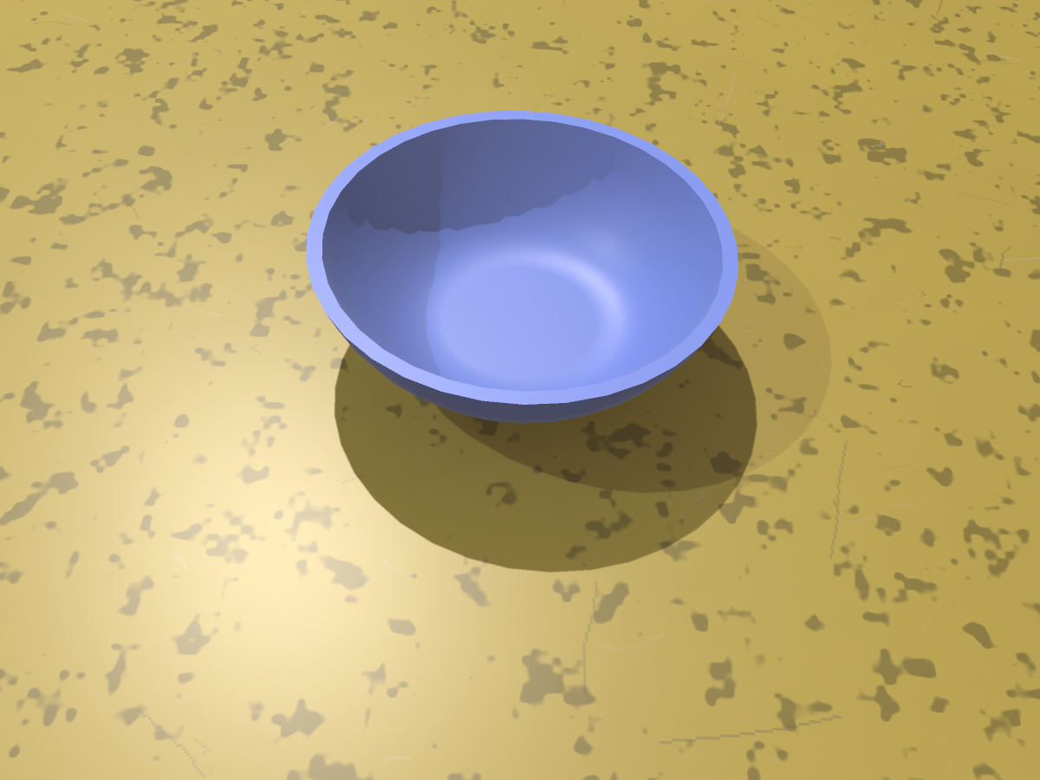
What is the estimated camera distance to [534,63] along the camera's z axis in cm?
32.1

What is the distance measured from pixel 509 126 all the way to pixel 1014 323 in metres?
0.117

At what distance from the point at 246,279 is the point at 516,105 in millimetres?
88

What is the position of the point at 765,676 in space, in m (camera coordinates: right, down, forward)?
(0.041, 0.048, 0.206)

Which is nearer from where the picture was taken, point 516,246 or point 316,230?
point 316,230

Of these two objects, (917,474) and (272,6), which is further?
(272,6)

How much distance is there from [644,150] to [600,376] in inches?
1.99

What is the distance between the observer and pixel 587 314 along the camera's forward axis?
255 mm

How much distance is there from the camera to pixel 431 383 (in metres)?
0.211

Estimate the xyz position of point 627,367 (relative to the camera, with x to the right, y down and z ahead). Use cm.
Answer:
(2.1, -0.4, 24.2)

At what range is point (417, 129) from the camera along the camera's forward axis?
25.8 centimetres

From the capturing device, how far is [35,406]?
238mm

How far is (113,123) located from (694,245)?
0.483 ft

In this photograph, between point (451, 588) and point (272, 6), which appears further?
point (272, 6)

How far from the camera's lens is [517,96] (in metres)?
0.311

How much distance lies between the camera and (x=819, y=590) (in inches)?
8.57

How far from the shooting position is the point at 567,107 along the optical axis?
12.15 inches

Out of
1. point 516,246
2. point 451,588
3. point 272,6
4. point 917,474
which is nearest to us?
point 451,588

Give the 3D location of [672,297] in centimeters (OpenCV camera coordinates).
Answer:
(3.1, -1.9, 24.8)

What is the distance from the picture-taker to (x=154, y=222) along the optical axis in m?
0.275

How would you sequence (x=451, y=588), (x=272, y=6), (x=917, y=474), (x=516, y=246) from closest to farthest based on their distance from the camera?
1. (x=451, y=588)
2. (x=917, y=474)
3. (x=516, y=246)
4. (x=272, y=6)

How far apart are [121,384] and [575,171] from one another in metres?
0.104
